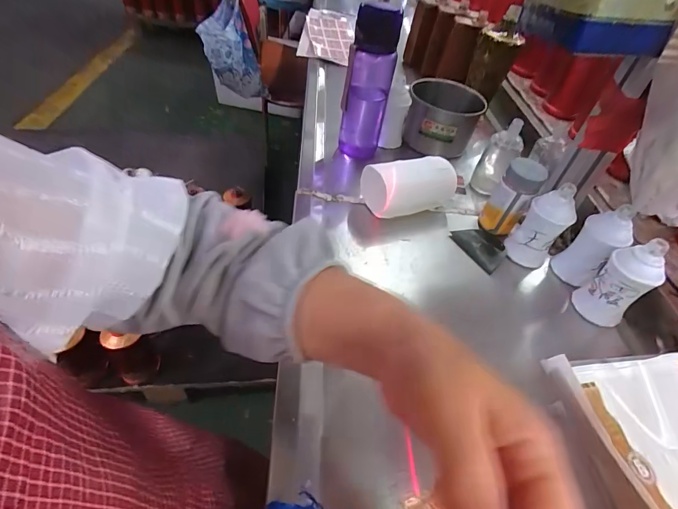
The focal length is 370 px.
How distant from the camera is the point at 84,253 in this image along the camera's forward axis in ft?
0.69

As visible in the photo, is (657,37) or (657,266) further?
(657,266)

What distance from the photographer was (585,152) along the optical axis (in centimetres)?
49.9

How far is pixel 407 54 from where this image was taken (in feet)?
3.90

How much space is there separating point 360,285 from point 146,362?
0.90 meters

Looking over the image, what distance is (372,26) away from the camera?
1.768 ft

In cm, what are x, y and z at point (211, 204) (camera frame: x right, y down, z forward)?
(-10.1, -4.0, 29.6)

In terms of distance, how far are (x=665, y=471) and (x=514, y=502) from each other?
0.26 metres

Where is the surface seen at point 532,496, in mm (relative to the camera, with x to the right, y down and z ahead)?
(78, 97, 150)

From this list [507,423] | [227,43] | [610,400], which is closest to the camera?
[507,423]

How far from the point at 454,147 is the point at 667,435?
0.51 meters

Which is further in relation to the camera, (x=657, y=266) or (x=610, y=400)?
(x=657, y=266)

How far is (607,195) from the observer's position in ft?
2.09

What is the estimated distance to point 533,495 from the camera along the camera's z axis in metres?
0.15

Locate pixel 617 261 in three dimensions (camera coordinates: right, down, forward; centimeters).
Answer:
(32.7, 0.9, 43.9)

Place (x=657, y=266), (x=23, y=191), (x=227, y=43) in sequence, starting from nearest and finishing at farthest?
1. (x=23, y=191)
2. (x=657, y=266)
3. (x=227, y=43)

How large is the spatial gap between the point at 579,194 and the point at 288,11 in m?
2.09

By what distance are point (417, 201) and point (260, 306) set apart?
414 mm

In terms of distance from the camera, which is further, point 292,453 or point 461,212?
point 461,212

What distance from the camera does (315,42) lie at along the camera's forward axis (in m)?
0.98

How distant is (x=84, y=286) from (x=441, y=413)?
208 millimetres

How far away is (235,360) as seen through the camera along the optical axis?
0.99m

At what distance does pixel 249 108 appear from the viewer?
206.6 centimetres
